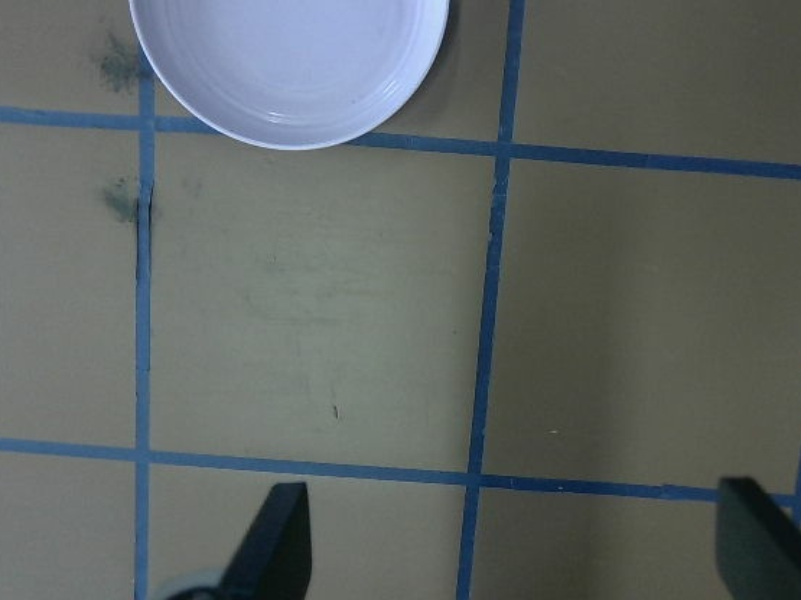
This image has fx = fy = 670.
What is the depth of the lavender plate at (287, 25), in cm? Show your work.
Real size ≈ 19.2 cm
Edges: (134, 28), (445, 28)
Size in the image = 445 - 134 = 311 px
Depth = focal length * real size / size in the image = 670 * 19.2 / 311 = 41.4 cm
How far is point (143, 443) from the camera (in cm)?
48.0
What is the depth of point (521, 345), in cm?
47.0
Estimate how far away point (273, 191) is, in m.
0.453
